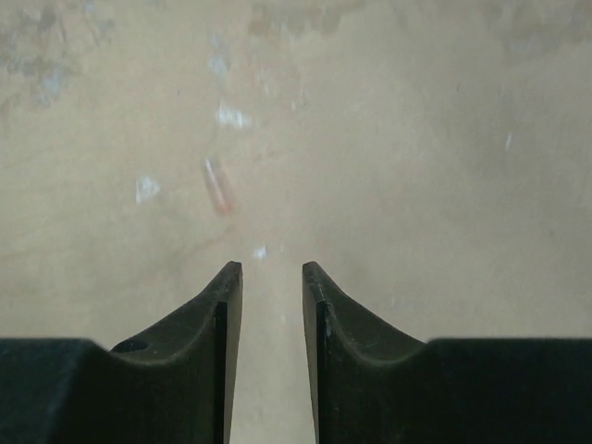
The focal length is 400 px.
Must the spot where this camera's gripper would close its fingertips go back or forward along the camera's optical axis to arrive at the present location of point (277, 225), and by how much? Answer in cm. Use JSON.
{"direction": "forward", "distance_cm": 8.4}

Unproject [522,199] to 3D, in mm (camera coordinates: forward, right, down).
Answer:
(219, 121, -12)

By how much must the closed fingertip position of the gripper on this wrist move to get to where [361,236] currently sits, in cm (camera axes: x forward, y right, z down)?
(7.7, 4.5, -1.0)

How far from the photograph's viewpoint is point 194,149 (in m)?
0.248

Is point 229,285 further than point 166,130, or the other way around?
point 166,130

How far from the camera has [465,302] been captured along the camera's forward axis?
21.4 centimetres

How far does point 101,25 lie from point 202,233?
0.169 m

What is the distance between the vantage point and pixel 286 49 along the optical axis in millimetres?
251

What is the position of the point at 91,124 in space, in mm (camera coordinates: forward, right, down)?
(261, -138, -66)

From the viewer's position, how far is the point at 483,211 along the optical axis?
0.220 m

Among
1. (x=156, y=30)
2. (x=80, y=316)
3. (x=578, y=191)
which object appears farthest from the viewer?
(x=156, y=30)

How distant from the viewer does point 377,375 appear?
4.6cm

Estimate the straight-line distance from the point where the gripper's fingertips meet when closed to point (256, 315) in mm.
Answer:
86

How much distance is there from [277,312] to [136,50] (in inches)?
7.78

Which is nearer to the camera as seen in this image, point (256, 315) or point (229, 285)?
point (229, 285)

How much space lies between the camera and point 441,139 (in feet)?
0.753

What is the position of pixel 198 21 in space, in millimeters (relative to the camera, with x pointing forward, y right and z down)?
(262, -65, -133)

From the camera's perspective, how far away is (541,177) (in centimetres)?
22.0

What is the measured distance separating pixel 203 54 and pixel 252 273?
146 mm

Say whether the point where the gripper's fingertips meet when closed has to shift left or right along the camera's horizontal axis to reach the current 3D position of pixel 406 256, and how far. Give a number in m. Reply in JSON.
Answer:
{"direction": "right", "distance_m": 0.069}

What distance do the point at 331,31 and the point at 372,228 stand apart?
12.5cm

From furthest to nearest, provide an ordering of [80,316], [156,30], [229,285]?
[156,30]
[80,316]
[229,285]

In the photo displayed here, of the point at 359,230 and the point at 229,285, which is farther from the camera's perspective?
the point at 359,230

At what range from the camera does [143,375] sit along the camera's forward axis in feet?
0.144

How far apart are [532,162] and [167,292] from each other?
21.8 cm

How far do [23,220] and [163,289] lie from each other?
0.369 ft

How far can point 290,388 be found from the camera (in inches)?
8.58
